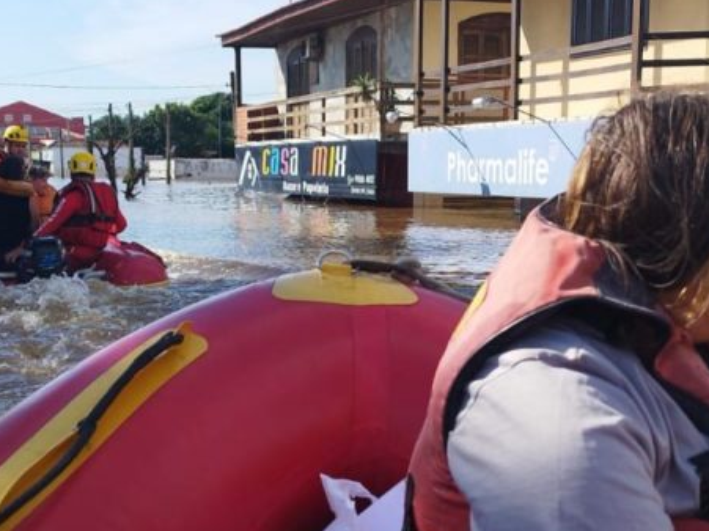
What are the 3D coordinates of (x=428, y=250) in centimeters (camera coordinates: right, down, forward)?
(78, -16, 1136)

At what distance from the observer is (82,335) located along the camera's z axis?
6752 mm

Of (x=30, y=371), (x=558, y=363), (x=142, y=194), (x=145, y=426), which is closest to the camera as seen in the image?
(x=558, y=363)

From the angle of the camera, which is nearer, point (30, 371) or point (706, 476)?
point (706, 476)

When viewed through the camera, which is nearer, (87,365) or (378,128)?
(87,365)

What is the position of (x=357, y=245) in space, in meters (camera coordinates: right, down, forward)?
(0.03, -0.22, 11.98)

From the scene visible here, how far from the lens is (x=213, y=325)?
1995 mm

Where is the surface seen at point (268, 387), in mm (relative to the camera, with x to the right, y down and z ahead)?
(-155, 219, 1914)

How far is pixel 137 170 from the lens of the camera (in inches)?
1184

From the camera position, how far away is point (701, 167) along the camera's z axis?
1.26 meters

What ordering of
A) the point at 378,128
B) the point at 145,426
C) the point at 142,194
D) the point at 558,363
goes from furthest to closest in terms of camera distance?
the point at 142,194, the point at 378,128, the point at 145,426, the point at 558,363

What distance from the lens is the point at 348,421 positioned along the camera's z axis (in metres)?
2.01

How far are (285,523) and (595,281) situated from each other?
0.93m

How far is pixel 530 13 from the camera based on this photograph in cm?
1636

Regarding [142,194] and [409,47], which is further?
[142,194]

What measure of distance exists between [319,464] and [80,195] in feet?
22.5

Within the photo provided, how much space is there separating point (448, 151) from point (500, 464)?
14.6 metres

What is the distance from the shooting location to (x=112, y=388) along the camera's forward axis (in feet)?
5.96

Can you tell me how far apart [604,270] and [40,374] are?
4.94 m

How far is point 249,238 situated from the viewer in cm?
1359

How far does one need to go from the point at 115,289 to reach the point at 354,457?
6513 mm

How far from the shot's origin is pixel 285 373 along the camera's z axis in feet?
6.37

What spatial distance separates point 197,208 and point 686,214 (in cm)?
1978
